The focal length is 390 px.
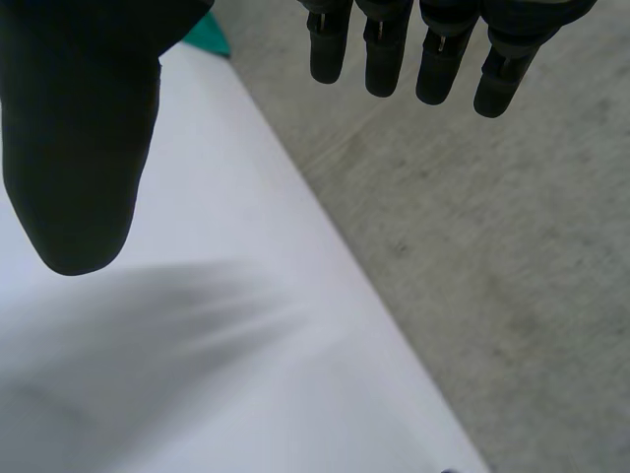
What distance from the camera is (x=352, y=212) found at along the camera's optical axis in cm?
65.1

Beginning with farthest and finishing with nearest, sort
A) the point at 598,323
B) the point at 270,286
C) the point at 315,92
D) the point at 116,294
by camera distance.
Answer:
the point at 315,92
the point at 598,323
the point at 270,286
the point at 116,294

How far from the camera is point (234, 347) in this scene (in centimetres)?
28.2

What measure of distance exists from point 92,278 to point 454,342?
513 mm

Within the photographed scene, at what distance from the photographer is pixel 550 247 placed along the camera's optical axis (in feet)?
1.73

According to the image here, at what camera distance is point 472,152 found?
571mm

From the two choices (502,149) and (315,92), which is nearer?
(502,149)

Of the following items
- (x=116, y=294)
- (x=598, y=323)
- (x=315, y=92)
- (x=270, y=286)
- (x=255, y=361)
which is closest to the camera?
(x=116, y=294)

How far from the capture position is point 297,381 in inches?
12.49

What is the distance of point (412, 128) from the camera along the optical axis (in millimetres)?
609

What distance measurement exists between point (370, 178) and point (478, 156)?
0.546ft

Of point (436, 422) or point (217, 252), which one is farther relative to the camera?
point (436, 422)

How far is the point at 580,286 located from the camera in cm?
51.3

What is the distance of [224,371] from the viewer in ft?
0.86

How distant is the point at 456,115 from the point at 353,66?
0.632 feet

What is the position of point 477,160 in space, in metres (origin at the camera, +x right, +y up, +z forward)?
(0.244, 0.108, 0.568)

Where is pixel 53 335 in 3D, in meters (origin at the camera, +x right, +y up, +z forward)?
(-0.126, -0.050, 0.188)

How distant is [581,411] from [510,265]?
210 millimetres

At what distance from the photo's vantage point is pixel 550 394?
20.74 inches

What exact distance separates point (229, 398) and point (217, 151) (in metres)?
0.30

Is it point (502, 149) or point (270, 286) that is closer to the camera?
point (270, 286)

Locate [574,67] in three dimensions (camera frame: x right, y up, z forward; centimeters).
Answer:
(35.4, 22.3, 51.7)

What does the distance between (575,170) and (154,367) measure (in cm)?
55.7
